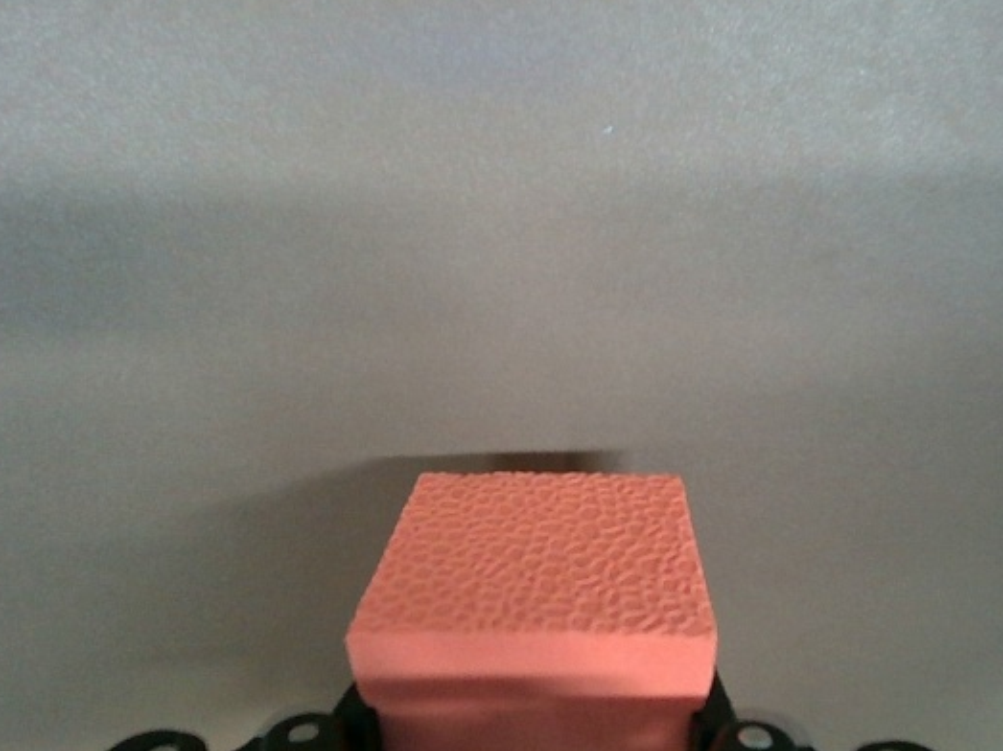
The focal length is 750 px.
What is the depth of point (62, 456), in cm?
17.6
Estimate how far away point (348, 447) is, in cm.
18.4
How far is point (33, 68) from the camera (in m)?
0.149
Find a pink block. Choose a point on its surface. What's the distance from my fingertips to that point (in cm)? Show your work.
Where the fingertips would meet: pixel (546, 691), depth ≈ 16.4 cm
Pink block: pixel (534, 627), depth ≈ 11.8 cm
Forward = object depth - fingertip depth = 11.8 - 16.4 = -4.6 cm
Right of the fingertips ≈ 0.1 cm
Down from the fingertips ≈ -2.8 cm
Straight-line distance = √(forward² + right² + down²) = √((-4.6)² + 0.1² + (-2.8)²) = 5.4 cm
